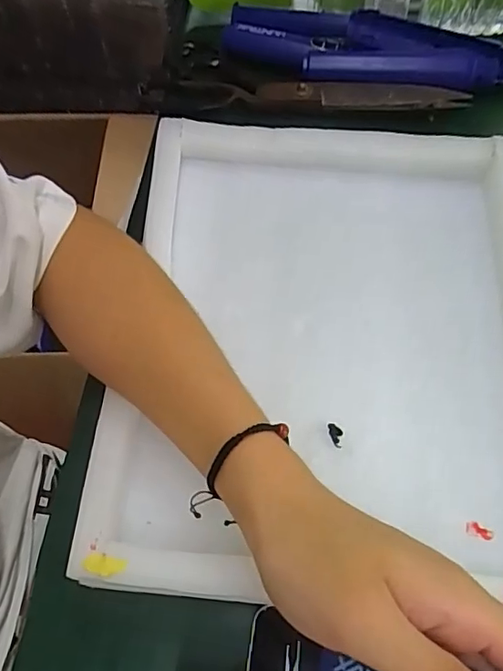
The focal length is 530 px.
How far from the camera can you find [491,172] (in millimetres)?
424

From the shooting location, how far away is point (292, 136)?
1.457 ft

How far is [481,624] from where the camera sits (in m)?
0.188

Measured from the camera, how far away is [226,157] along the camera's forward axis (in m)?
0.452

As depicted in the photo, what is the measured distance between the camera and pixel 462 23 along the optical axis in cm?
57.1

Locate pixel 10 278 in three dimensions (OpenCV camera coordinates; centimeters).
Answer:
(-14.0, -3.1, 30.9)

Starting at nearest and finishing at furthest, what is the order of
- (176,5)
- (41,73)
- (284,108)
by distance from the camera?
(284,108)
(176,5)
(41,73)

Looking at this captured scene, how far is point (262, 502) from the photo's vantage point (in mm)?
233

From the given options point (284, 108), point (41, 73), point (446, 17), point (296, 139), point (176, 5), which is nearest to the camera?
point (296, 139)

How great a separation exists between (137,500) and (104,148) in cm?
73.0

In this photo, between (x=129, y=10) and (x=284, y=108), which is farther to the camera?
(x=129, y=10)

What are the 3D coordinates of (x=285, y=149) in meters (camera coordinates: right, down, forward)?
(0.027, -0.147, 0.447)

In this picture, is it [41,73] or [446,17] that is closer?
[446,17]

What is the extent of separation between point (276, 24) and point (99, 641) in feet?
1.781

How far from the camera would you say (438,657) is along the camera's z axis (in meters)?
0.178

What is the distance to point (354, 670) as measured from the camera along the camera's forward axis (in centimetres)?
21.9

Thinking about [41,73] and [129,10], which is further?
[41,73]

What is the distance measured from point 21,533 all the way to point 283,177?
0.398 m

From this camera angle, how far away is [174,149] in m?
0.449

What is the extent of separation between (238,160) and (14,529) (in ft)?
1.272

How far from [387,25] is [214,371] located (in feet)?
1.349

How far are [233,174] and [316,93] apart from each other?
127 millimetres

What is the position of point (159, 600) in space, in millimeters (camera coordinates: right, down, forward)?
(-56, 162, 304)
